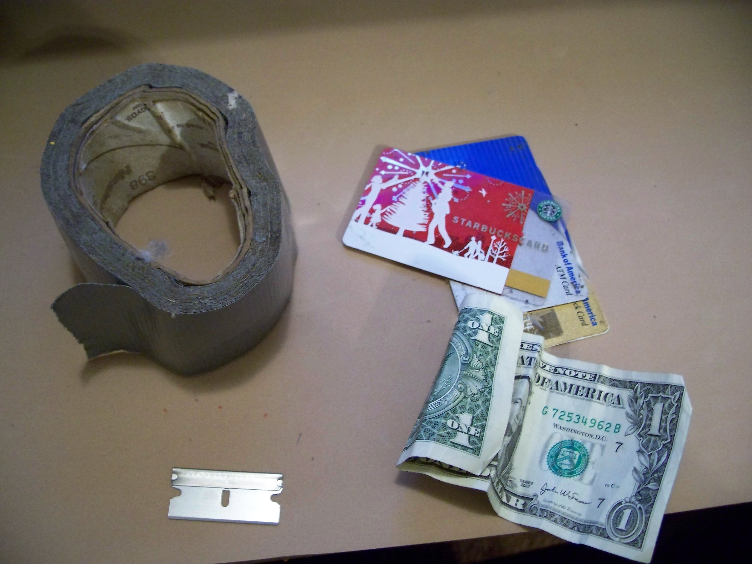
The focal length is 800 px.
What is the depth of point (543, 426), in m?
0.273
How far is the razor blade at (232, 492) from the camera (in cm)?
28.5
